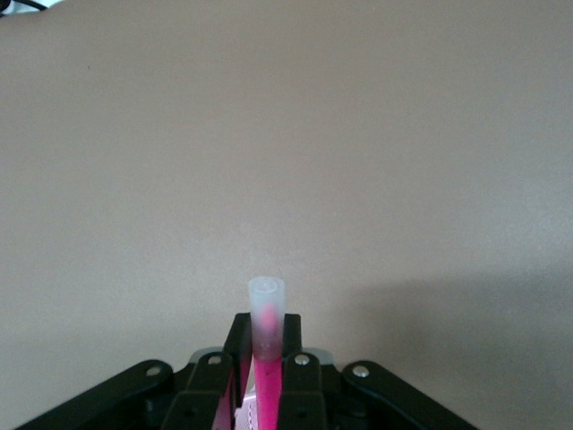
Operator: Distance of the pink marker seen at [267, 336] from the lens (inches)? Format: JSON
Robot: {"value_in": 5.6}
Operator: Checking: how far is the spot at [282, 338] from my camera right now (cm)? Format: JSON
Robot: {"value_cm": 14.7}
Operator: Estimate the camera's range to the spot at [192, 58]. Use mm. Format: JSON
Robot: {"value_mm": 355}
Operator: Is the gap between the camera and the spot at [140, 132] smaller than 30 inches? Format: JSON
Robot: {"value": true}
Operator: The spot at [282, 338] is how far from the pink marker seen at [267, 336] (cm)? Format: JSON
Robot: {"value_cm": 0.9}
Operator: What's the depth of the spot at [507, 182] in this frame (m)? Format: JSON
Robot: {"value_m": 0.281}
